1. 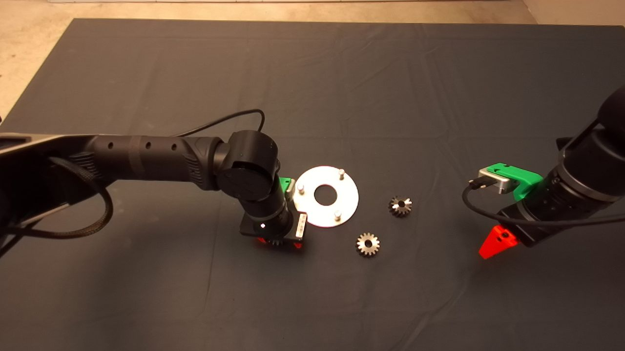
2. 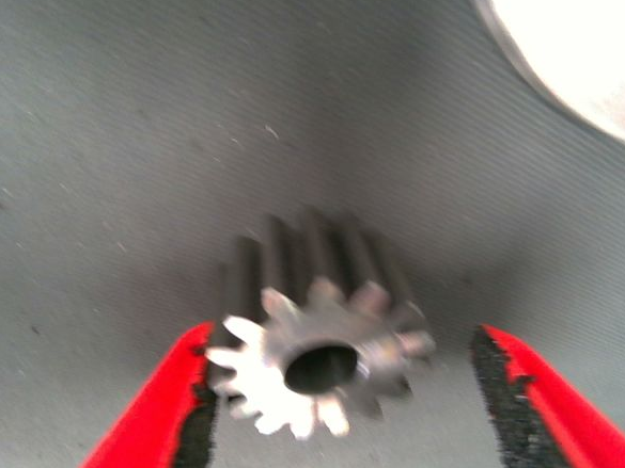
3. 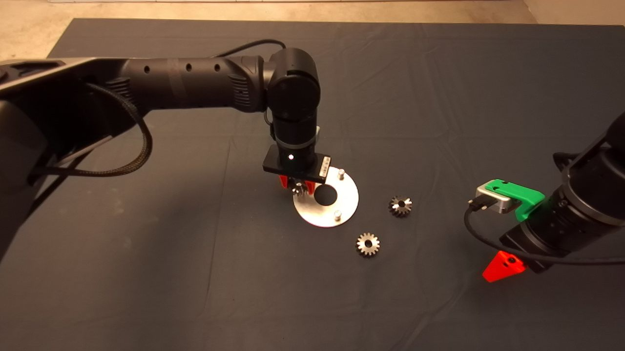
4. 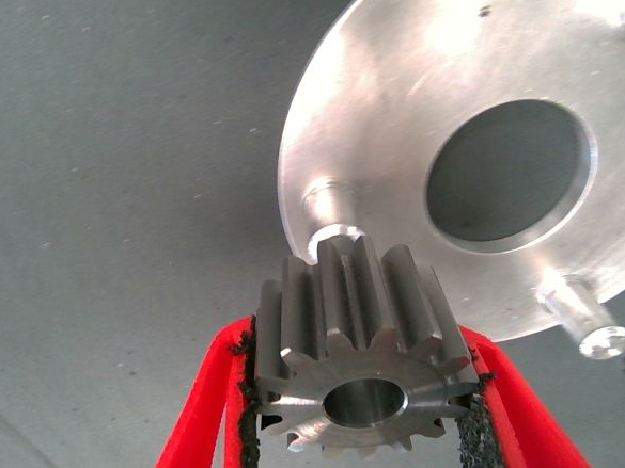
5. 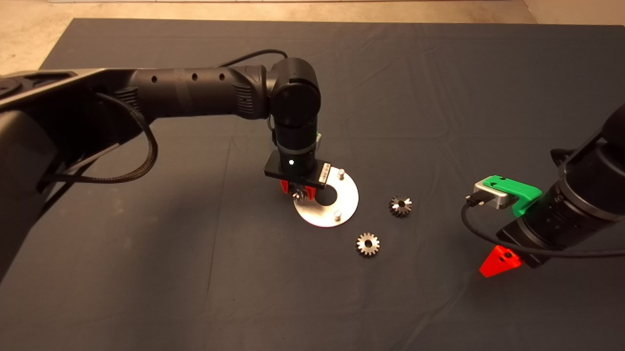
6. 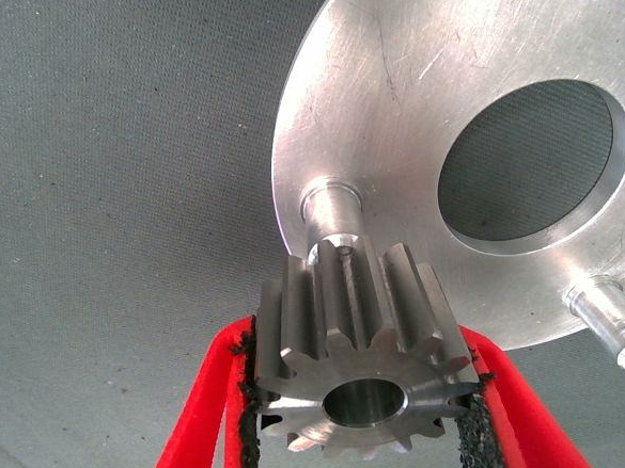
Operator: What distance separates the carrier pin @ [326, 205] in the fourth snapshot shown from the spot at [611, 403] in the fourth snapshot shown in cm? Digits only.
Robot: 17.9
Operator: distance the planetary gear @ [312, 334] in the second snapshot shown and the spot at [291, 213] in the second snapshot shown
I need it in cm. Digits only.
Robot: 2.6
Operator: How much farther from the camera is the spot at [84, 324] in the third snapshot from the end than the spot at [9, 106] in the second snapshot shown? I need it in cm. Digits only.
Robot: 8.7
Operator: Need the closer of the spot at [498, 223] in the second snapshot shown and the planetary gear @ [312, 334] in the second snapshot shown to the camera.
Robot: planetary gear @ [312, 334] in the second snapshot shown
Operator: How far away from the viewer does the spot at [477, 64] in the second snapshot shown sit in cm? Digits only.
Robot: 7.6
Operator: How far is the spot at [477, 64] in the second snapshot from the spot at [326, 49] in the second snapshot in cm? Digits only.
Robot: 2.8
